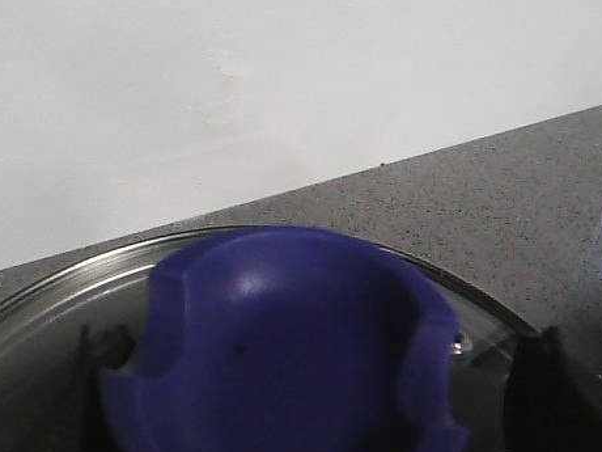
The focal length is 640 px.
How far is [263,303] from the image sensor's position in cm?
11.6

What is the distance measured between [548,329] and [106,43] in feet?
0.926

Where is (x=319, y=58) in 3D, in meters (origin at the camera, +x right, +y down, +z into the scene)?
(0.012, -0.109, 0.414)

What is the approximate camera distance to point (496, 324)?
181 millimetres

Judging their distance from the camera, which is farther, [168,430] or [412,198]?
[412,198]

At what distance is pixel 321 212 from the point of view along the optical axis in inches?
17.48

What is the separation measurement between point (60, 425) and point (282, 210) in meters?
0.360

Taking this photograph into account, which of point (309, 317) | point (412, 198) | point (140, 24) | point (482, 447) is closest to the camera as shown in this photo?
point (309, 317)

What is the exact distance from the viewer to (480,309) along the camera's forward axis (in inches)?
7.27

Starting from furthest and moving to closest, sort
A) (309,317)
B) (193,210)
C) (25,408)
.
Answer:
1. (193,210)
2. (309,317)
3. (25,408)

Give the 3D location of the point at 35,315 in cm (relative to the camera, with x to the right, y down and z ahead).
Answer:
(-6.8, 2.3, 17.1)

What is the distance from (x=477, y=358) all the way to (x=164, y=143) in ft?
0.888

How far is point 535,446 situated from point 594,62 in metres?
0.556

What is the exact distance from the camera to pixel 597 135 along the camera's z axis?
56.5cm

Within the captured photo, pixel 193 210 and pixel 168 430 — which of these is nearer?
pixel 168 430

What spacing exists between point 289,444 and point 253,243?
0.037 meters

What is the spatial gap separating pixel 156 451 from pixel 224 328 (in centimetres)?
2.6

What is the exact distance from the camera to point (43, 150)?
14.06 inches

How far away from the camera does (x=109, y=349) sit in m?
0.102

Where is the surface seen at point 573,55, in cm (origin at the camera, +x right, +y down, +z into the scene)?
(23.9, -14.9, 55.3)

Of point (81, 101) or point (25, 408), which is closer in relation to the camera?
point (25, 408)

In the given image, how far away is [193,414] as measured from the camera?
98mm

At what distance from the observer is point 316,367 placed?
10.8 cm
